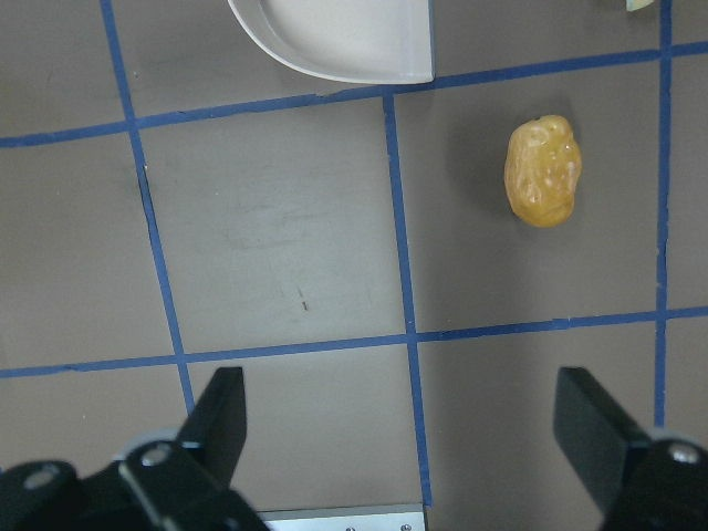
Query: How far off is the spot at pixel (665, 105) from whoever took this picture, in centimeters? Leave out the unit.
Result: 45.6
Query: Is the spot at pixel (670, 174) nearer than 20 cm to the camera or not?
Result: Nope
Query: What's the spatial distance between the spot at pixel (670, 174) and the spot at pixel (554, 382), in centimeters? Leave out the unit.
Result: 22.3
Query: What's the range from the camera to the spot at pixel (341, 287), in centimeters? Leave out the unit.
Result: 49.2
